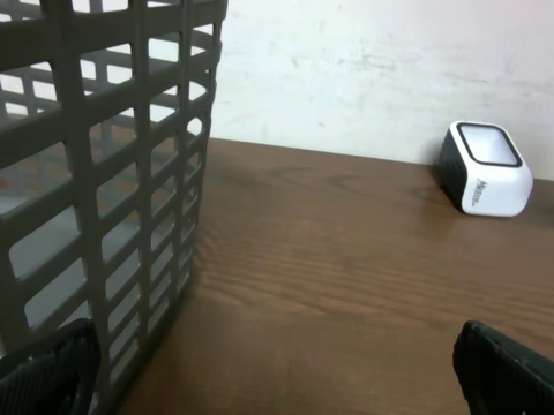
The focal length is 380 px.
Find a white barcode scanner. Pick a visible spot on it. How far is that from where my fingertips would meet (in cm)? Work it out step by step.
Where the fingertips would meet: pixel (270, 340), depth ≈ 9.5 cm
White barcode scanner: pixel (484, 168), depth ≈ 45.5 cm
Ahead = object depth - fingertip depth = 45.5 - 9.5 = 36.0 cm
Right of the fingertips ≈ 25.8 cm
Down from the fingertips ≈ -8.2 cm
Distance = sqrt(ahead^2 + right^2 + down^2) = sqrt(36.0^2 + 25.8^2 + (-8.2)^2) = 45.0 cm
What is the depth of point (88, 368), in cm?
9.7
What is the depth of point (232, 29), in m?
0.54
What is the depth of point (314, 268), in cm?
37.1
